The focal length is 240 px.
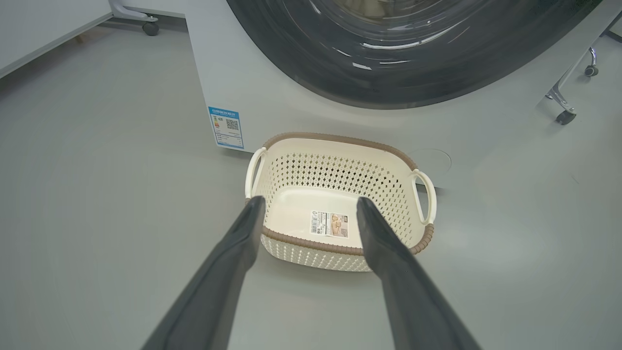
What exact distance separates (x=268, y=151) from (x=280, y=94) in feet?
0.349

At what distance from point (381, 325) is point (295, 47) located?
45.3 centimetres

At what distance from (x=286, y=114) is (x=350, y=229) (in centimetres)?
26.2

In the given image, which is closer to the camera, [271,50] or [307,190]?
[271,50]

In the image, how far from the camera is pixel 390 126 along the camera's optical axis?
436mm

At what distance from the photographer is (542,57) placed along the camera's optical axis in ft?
0.997

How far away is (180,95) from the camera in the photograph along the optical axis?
2.410 feet

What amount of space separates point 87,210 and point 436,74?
0.678 metres

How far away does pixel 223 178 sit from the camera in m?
0.537

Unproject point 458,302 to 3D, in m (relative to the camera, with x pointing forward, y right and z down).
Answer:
(0.412, 0.264, 0.234)

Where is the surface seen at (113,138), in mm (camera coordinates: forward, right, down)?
(591, -511, -87)

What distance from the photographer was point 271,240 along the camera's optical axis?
0.323 meters

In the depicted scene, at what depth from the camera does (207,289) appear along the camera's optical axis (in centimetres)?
6.3

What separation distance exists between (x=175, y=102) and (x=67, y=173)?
32.2 cm

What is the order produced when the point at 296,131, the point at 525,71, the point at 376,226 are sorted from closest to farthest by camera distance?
the point at 376,226
the point at 525,71
the point at 296,131

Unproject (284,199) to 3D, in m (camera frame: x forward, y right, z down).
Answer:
(0.511, -0.058, 0.061)

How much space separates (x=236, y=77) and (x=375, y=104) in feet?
0.802

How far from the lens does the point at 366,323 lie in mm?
379

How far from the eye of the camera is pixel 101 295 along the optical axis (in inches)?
14.52

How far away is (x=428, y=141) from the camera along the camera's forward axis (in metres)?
0.447

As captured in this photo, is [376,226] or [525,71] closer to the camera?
[376,226]

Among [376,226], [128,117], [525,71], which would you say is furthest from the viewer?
[128,117]
